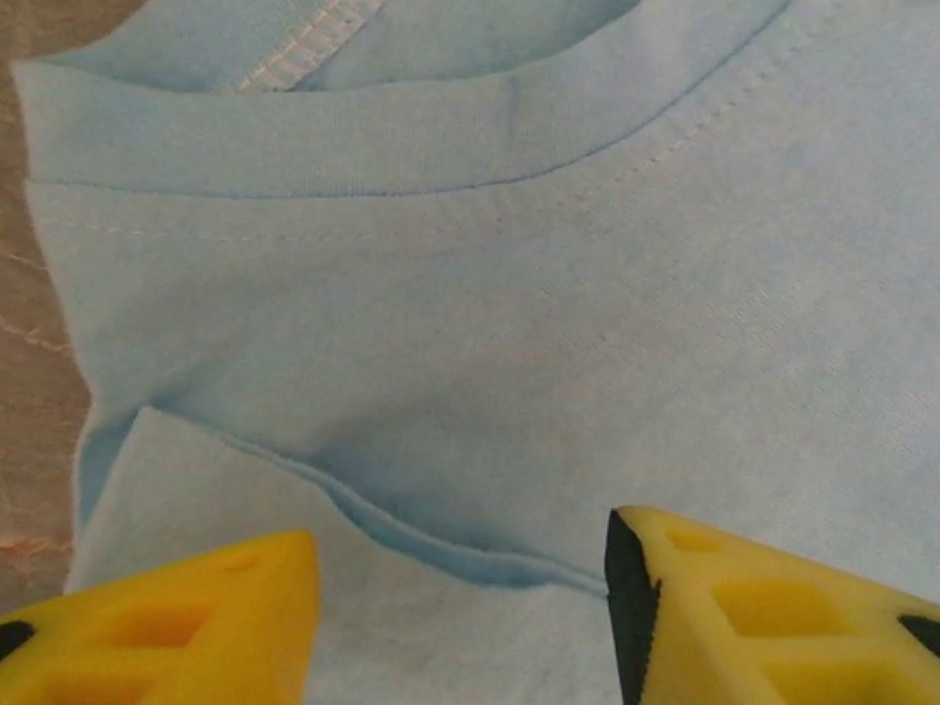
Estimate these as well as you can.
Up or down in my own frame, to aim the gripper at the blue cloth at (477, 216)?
up
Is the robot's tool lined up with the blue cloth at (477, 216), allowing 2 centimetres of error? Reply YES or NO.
NO
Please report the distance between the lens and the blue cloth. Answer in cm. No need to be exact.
11 centimetres
